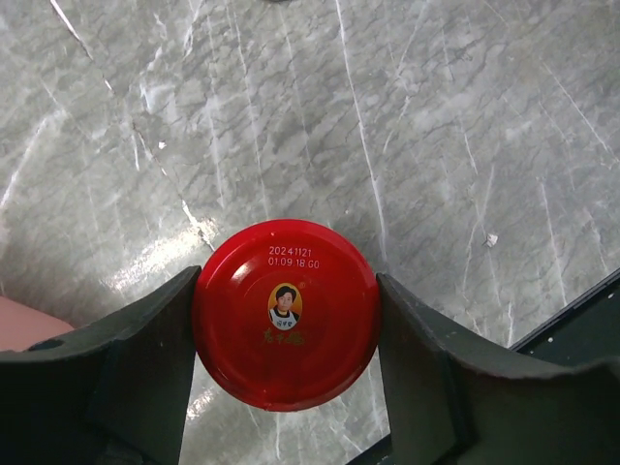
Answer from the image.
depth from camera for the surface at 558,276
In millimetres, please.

Estimated at 279 mm.

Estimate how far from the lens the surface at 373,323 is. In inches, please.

Approximately 5 in.

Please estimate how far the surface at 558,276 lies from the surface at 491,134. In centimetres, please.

Approximately 12 cm.

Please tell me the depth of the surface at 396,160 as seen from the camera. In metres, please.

0.27 m, roughly.

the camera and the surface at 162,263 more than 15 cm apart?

Yep.

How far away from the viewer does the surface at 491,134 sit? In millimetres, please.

Close to 279 mm.

